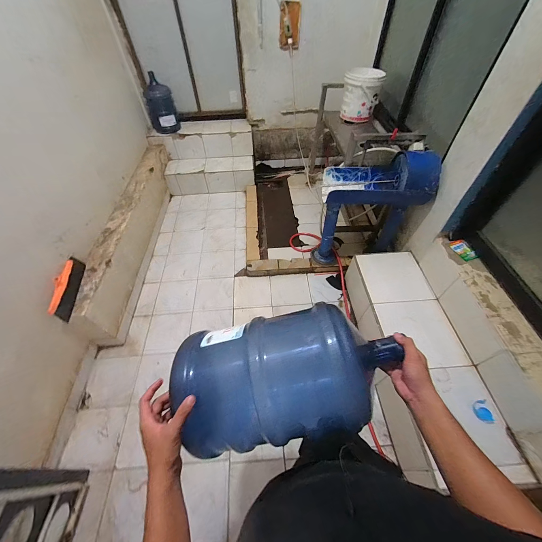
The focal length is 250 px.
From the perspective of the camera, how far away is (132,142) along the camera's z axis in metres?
2.164

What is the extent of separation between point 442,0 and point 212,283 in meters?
2.160

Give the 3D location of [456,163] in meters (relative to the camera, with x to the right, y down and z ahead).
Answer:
(0.968, -0.563, 1.282)

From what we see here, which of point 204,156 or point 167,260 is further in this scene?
point 204,156

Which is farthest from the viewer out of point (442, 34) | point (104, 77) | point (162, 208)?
point (162, 208)

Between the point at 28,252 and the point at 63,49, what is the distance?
124.9 centimetres

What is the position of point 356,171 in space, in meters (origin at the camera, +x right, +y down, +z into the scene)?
(0.531, -0.616, 1.530)

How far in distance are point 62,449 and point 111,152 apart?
1918 millimetres

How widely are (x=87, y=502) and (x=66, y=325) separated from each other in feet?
2.807

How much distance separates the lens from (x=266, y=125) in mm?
2550

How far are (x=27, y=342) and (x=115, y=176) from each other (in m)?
1.289

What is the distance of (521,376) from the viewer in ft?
3.389

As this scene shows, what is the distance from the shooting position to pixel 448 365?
49.45 inches

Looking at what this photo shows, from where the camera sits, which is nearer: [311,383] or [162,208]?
[311,383]

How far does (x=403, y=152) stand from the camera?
4.572 ft

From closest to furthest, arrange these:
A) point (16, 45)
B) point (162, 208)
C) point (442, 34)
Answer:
point (16, 45) < point (442, 34) < point (162, 208)

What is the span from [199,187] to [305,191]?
1100mm

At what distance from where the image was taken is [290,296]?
1820 millimetres

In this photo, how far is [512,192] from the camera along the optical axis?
3.871ft

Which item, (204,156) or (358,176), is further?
(204,156)

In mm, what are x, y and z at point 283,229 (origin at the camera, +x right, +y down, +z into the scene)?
(123, -398, 2379)

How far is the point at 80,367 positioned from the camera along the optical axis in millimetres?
1452

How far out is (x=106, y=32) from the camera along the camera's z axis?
73.87 inches
